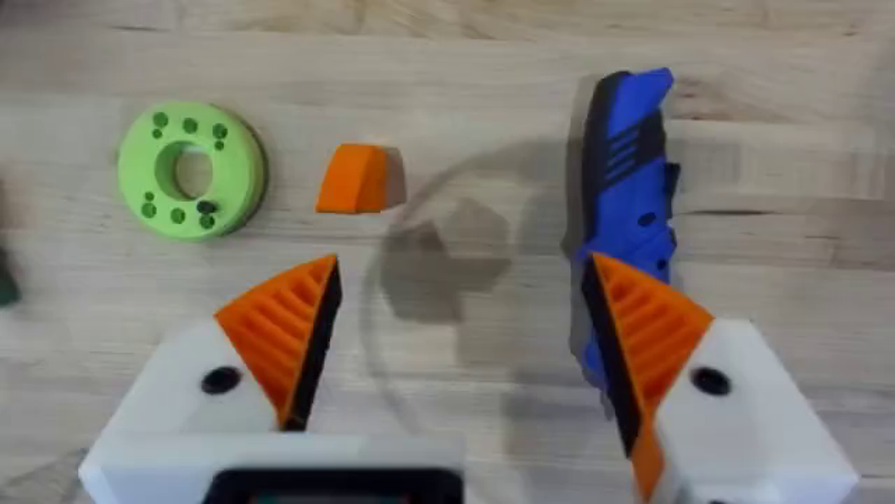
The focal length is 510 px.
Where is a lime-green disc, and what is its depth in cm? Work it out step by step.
Pixel: (178, 126)
Endpoints: (119, 171), (265, 171)
Span in pixels = 265 - 119 = 146 px
Actual span ~ 9.1 cm
Distance = focal length * actual span / span in pixels = 510 * 9.1 / 146 = 31.8 cm
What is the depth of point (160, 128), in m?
0.322
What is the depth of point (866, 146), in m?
0.328
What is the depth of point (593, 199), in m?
0.307
